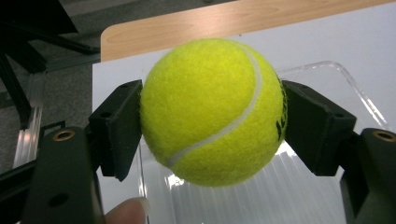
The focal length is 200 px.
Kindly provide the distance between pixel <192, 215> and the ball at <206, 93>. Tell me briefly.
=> About 5.3 inches.
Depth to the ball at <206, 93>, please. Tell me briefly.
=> Around 3.1 inches.
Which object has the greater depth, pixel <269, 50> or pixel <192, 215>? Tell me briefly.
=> pixel <269, 50>
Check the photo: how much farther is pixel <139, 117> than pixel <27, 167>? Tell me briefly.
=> That's about 1.3 inches.
